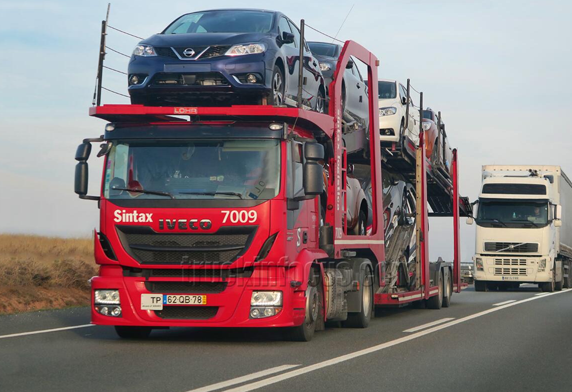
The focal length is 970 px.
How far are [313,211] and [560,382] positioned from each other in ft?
15.5

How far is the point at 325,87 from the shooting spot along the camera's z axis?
1393 cm

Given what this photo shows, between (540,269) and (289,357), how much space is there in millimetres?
22597

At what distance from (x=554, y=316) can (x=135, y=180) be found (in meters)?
9.43

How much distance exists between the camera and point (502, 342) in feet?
41.4

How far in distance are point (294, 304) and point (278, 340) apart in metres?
1.08

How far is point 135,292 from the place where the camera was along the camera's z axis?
37.8 ft

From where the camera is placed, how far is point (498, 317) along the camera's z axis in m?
17.3

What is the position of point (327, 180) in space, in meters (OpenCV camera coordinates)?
(0.57, -0.21, 13.14)

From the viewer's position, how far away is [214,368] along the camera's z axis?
31.3ft

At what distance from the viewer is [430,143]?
19.5m

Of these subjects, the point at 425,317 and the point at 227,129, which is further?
the point at 425,317

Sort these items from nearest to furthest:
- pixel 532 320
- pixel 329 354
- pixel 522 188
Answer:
pixel 329 354 < pixel 532 320 < pixel 522 188

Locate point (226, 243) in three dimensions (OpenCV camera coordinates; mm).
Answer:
(-698, 560, 11375)

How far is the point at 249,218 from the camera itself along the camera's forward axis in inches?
446

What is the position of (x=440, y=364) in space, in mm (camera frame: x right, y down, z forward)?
(1586, 1733, 9943)

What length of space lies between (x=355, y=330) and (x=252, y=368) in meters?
4.86

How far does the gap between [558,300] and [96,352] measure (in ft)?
52.3

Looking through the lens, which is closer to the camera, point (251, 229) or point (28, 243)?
point (251, 229)

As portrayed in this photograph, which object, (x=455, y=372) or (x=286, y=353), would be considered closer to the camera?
(x=455, y=372)

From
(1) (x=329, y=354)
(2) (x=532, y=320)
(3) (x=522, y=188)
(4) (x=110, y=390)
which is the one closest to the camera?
(4) (x=110, y=390)

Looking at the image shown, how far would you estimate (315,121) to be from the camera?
12558 millimetres

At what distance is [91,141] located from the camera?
39.2 feet
